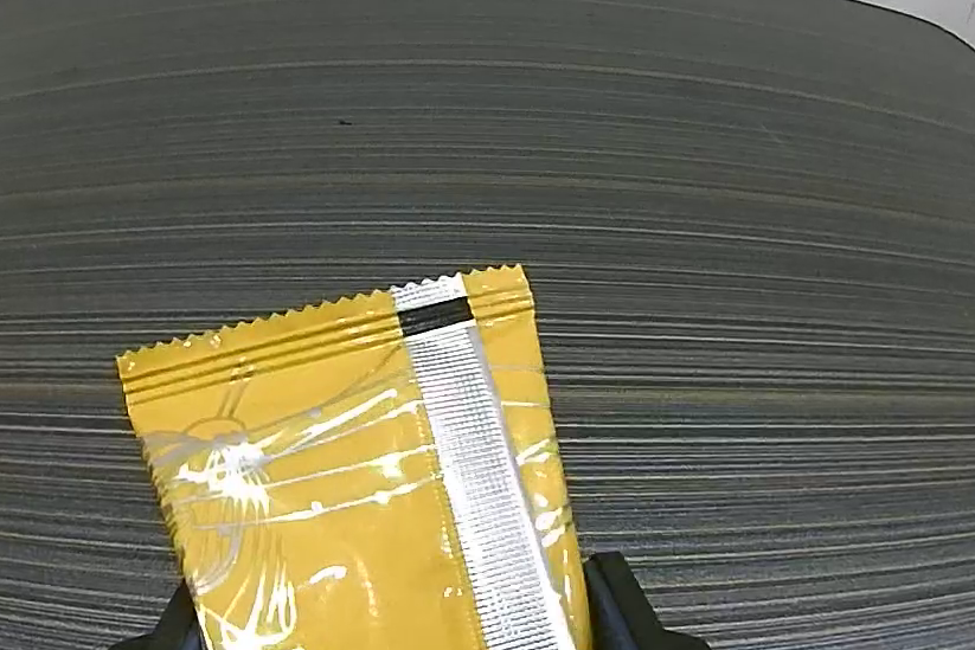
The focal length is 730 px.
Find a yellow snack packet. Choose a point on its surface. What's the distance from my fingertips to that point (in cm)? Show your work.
Where the fingertips would meet: at (408, 584), depth ≈ 12.9 cm
Yellow snack packet: at (357, 468), depth ≈ 10.3 cm
Ahead = object depth - fingertip depth = 10.3 - 12.9 = -2.6 cm
Right of the fingertips ≈ -0.8 cm
Down from the fingertips ≈ -2.5 cm
Total distance = sqrt(ahead^2 + right^2 + down^2) = sqrt((-2.6)^2 + (-0.8)^2 + (-2.5)^2) = 3.7 cm
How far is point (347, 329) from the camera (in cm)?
10.9
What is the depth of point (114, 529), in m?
0.14
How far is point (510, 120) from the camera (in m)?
0.22
